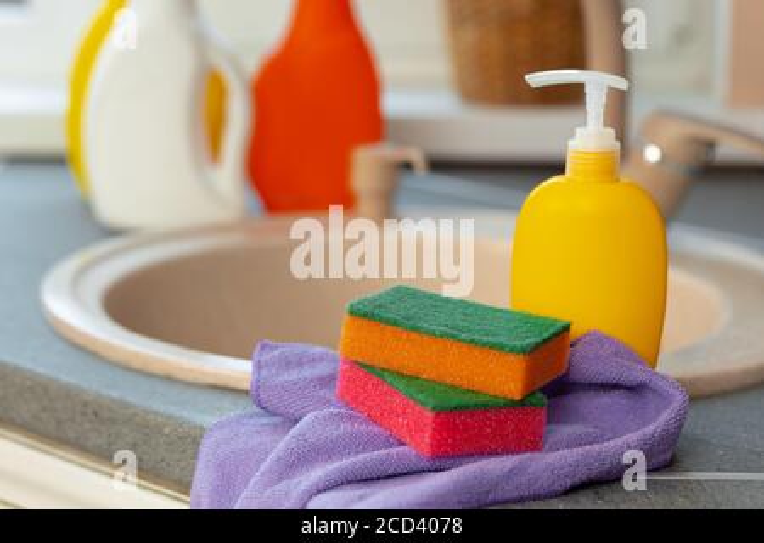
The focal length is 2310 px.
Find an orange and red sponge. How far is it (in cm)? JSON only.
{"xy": [455, 341], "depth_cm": 98.0}
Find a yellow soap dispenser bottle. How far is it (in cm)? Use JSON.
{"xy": [593, 236], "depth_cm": 105.6}
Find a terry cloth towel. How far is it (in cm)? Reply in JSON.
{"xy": [393, 472], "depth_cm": 99.0}
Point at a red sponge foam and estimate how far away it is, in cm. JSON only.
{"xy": [440, 423], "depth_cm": 98.3}
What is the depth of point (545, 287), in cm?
107.2
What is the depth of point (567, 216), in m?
1.06
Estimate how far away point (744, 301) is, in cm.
131.9
